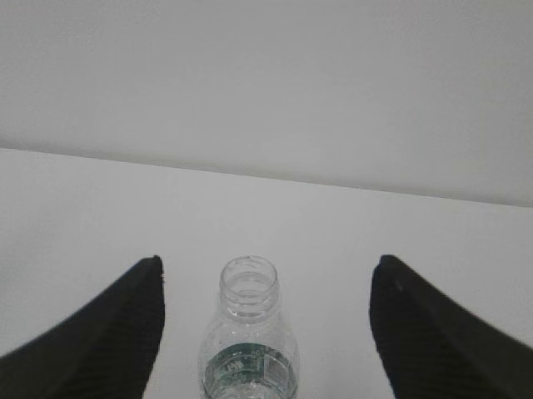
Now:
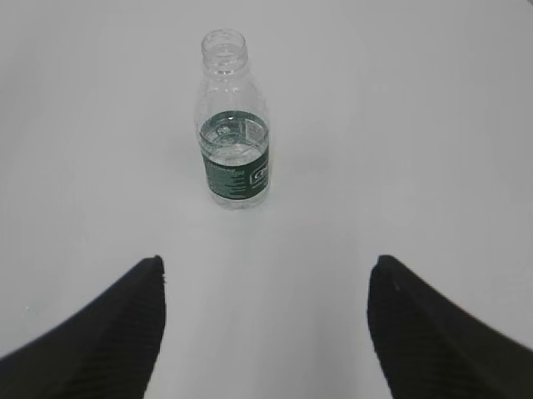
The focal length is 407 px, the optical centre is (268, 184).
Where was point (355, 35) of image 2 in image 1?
[389, 243]
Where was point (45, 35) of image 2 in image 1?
[55, 225]
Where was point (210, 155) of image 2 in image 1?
out of view
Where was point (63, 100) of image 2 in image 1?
[51, 303]
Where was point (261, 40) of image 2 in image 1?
[285, 242]
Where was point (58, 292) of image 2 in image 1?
out of view
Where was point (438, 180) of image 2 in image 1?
out of view
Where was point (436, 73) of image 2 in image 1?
[492, 295]
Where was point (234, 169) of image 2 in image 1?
out of view
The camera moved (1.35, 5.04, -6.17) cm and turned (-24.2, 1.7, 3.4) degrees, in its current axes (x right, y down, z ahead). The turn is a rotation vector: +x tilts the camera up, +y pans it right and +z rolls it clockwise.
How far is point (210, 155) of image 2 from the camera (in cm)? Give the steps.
Same point in image 1: out of view, so can't triangulate
Estimated depth: about 32.5 cm
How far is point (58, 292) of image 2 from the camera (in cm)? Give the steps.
Same point in image 1: out of view, so can't triangulate
Estimated depth: about 35.1 cm
